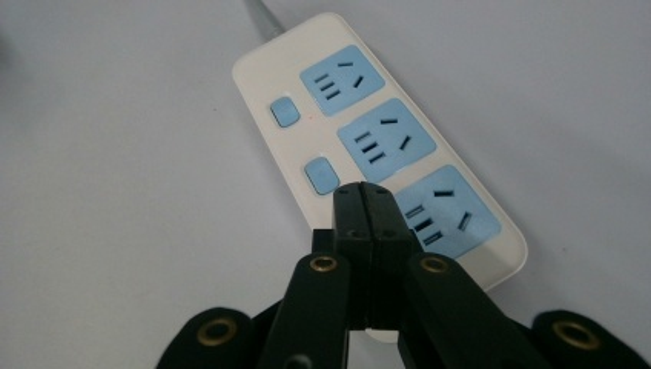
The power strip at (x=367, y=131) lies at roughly 0.154 m from the camera.
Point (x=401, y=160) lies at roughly 0.145 m from the camera.
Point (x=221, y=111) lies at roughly 0.208 m from the camera.
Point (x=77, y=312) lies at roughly 0.178 m from the camera.
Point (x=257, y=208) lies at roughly 0.177 m from the camera.
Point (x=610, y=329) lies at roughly 0.132 m from the camera.
